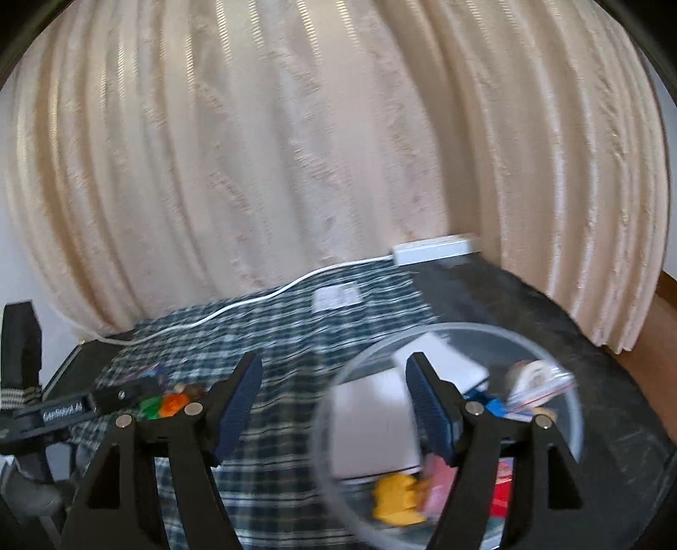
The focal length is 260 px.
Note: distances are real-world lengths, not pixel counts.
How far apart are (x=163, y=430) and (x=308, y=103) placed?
1.477 feet

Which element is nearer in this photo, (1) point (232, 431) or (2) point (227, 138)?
(1) point (232, 431)

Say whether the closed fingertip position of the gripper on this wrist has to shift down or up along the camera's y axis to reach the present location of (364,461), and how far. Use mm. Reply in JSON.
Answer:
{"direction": "down", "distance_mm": 79}

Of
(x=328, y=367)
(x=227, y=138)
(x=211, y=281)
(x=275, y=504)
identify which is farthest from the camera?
(x=211, y=281)

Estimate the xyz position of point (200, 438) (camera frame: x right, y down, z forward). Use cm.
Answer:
(-4.0, 4.5, 6.2)

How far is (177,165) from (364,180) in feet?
1.17

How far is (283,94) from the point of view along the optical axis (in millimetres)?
328

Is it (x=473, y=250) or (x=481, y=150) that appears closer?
(x=481, y=150)

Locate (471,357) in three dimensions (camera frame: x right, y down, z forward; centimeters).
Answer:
(14.9, 7.4, 24.8)

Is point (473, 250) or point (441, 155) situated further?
point (473, 250)

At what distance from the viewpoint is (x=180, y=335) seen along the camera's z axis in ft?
1.47

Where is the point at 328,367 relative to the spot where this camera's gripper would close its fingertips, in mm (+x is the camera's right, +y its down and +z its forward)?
(-8, 55, 168)

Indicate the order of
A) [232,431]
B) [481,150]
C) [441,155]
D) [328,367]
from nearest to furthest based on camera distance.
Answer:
1. [232,431]
2. [328,367]
3. [481,150]
4. [441,155]

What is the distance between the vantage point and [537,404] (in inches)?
5.58

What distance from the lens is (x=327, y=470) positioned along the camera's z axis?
0.15 meters

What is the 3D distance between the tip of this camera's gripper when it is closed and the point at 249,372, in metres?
0.05

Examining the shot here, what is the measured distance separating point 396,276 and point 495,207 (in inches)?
8.57

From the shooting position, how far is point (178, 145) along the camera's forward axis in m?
0.37

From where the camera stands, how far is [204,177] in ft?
1.34

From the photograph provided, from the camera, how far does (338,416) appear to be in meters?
0.19

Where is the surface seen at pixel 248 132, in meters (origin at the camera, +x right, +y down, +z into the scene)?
(-0.144, -0.266, 0.366)

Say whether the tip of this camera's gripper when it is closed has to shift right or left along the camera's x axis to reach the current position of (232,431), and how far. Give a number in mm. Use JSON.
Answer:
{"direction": "left", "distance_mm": 35}

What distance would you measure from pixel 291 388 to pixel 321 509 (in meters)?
0.14

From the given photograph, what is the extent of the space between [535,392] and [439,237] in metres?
0.41

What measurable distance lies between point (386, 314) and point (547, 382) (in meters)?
0.24

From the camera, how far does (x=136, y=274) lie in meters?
0.48

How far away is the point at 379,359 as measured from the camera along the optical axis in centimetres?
25.1
